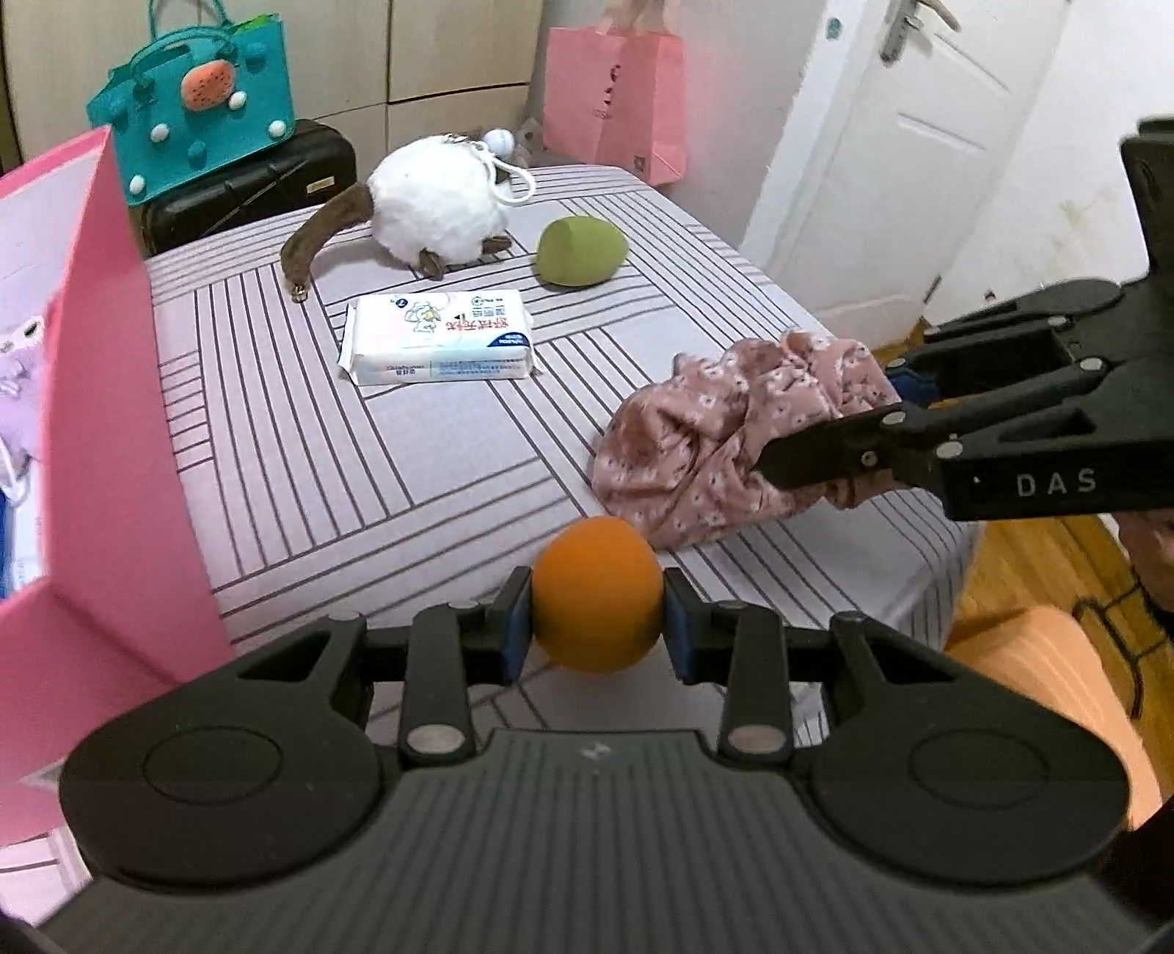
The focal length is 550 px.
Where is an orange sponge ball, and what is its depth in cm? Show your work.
Pixel: (596, 581)
Endpoints: (597, 516), (597, 672)
Size in pixels = 672 − 516 = 156 px
True size ≈ 4.0 cm
Depth = focal length × true size / size in pixels = 550 × 4.0 / 156 = 14.1 cm
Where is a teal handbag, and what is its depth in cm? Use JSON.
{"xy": [202, 97], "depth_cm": 45.6}
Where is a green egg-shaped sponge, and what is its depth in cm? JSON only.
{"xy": [580, 249], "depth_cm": 27.2}
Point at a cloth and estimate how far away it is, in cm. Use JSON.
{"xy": [682, 445], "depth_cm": 18.3}
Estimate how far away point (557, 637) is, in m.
0.130
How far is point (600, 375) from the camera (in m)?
0.257
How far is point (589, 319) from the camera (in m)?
0.283
